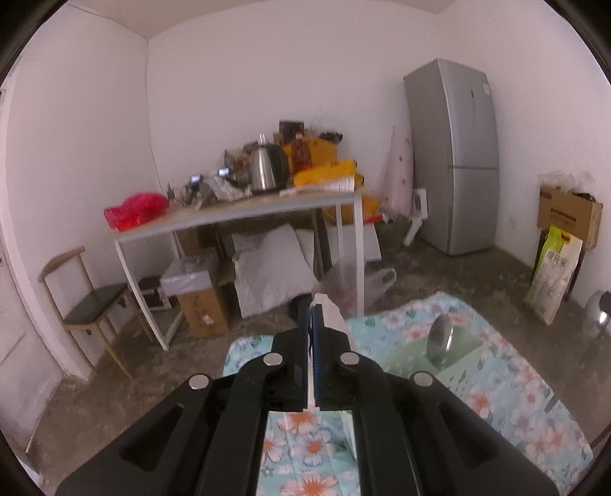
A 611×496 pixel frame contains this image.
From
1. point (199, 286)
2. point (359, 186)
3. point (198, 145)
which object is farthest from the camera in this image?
point (198, 145)

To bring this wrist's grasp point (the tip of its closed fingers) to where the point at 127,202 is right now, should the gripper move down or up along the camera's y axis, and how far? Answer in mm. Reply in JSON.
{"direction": "up", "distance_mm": 285}

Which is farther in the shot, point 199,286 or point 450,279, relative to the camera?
point 450,279

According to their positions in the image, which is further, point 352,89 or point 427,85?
point 352,89

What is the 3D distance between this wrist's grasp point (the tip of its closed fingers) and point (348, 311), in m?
1.069

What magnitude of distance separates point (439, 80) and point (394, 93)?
58.1 centimetres

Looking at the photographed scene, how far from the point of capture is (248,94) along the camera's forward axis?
1636 millimetres

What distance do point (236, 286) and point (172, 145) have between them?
1.590 meters

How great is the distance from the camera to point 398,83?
161.4 centimetres

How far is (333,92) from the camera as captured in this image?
1663 millimetres

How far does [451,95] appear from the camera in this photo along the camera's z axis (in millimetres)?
1151

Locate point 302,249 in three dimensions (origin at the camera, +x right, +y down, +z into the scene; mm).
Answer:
(-18, -49, 1475)

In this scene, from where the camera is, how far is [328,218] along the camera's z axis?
1.822m

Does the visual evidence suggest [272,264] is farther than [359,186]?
Yes

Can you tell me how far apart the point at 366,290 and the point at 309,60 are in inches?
77.19

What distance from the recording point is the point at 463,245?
162.6 cm

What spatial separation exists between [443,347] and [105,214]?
1195 millimetres

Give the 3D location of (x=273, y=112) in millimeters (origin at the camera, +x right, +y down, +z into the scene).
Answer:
(-275, -1229, 1716)

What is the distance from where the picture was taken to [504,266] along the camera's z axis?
1386 millimetres

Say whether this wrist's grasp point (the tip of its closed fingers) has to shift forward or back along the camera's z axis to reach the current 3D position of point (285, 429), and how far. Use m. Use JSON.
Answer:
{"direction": "forward", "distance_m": 0.146}

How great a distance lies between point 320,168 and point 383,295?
2.967ft

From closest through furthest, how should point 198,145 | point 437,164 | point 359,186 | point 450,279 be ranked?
point 359,186 → point 450,279 → point 437,164 → point 198,145

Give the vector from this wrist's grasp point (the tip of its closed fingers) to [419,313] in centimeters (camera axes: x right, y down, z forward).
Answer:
(25.8, 9.4, 34.9)

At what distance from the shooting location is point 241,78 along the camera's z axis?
156.9 centimetres

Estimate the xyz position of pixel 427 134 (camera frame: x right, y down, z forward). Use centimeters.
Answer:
(101.0, -101.7, 155.5)

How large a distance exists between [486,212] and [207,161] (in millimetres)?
2487

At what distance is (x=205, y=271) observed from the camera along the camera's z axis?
107.9 centimetres
